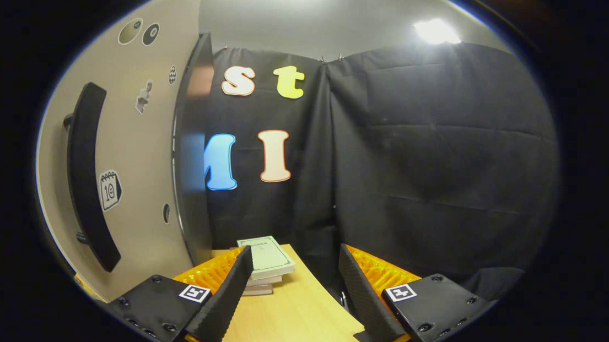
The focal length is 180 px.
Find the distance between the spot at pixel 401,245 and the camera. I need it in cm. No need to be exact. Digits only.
66

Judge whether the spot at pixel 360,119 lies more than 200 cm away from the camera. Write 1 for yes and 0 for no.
0

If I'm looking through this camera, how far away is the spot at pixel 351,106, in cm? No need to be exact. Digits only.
91

